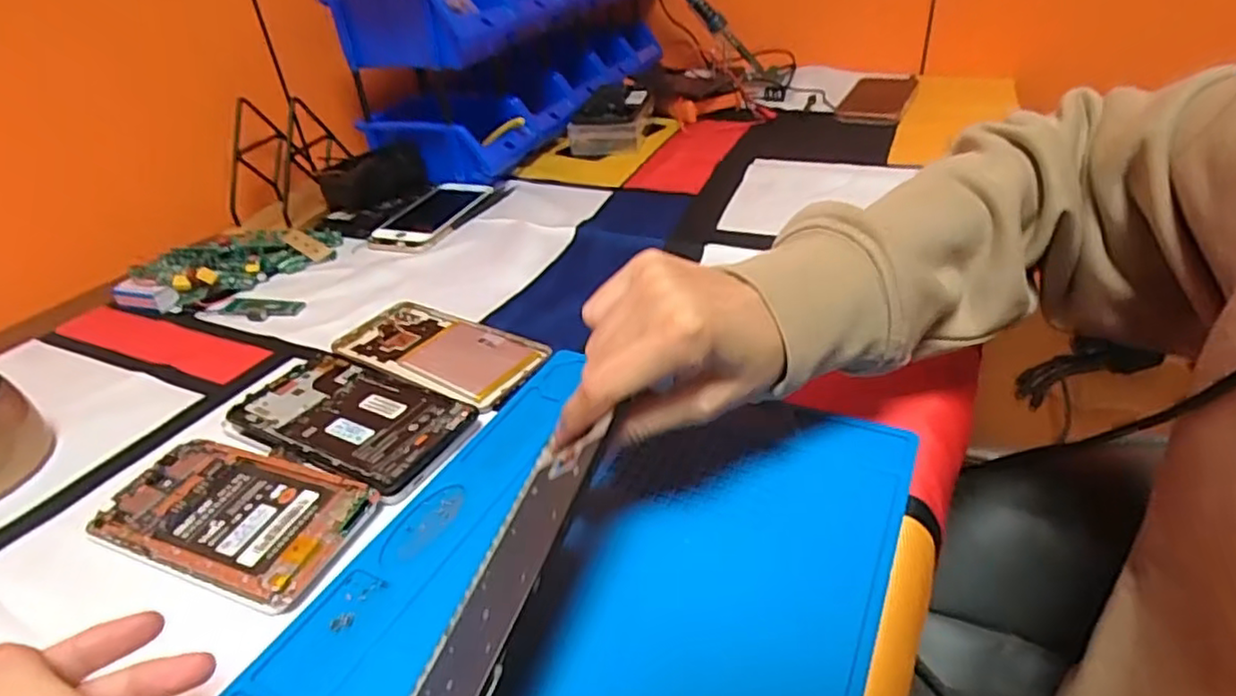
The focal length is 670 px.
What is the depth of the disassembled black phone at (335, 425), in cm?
40.2
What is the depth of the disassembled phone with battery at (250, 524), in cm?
34.3
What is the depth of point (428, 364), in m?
0.464
